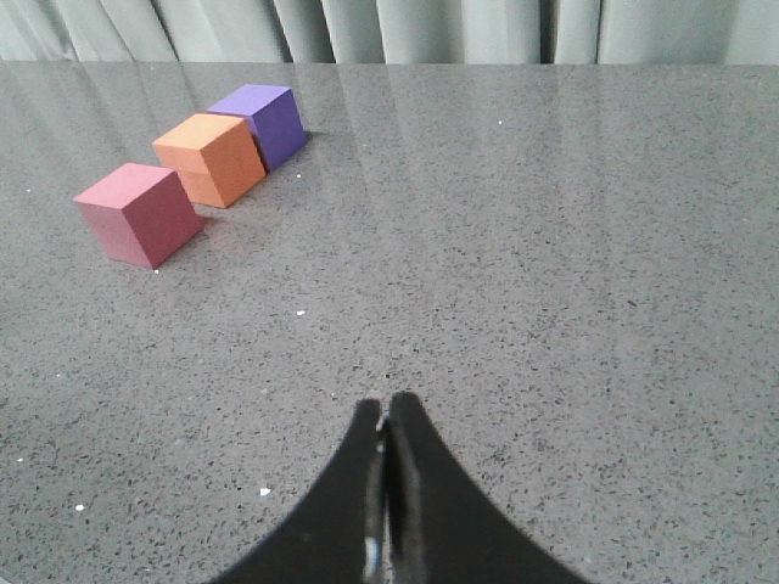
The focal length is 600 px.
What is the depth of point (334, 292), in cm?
42.4
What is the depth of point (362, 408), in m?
0.106
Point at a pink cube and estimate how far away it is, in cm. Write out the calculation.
Location: (139, 213)
Endpoints: (114, 170), (167, 256)
Apparent span = √((167 - 114)² + (256 - 170)²) = 101 px
Real span ≈ 8.5 cm
Distance from the camera = focal length × real span / apparent span = 600 × 8.5 / 101 = 50.5 cm
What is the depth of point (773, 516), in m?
0.254
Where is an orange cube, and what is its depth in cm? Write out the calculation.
Location: (209, 149)
Endpoints: (187, 118), (239, 196)
Apparent span = √((239 - 187)² + (196 - 118)²) = 94 px
Real span ≈ 8.7 cm
Distance from the camera = focal length × real span / apparent span = 600 × 8.7 / 94 = 55.5 cm
